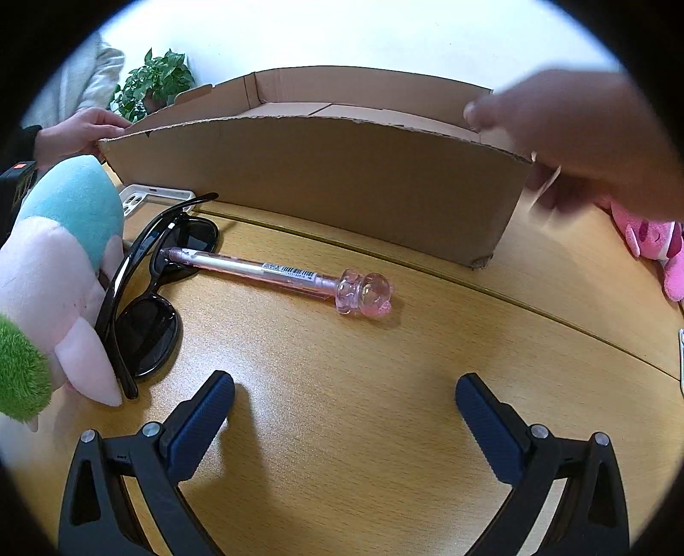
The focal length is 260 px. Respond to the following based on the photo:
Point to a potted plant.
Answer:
[154,86]

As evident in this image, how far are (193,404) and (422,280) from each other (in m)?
0.124

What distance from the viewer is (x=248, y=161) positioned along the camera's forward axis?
142mm

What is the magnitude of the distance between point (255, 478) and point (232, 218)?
16.6cm

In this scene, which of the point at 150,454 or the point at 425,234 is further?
the point at 425,234

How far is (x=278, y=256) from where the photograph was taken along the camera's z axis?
150 millimetres

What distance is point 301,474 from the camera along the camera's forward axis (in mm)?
84

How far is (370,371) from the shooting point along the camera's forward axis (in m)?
0.110

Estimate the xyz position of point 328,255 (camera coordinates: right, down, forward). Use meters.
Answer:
(-0.008, -0.021, 0.150)

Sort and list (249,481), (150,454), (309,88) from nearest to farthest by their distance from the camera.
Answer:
(150,454) → (249,481) → (309,88)

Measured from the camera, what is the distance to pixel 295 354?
115 millimetres

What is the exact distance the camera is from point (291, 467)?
3.37 inches

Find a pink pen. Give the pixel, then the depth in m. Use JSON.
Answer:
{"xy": [278, 273], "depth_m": 0.132}

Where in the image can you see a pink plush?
[654,243]

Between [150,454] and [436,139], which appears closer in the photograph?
[150,454]

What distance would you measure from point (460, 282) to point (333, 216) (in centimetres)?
8.5

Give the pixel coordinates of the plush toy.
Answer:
(64, 256)

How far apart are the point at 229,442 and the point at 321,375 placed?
0.051m

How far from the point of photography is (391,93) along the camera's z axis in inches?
12.63

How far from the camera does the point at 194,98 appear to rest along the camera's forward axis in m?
0.245

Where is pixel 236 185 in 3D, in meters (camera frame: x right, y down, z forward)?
(-0.076, -0.076, 0.165)
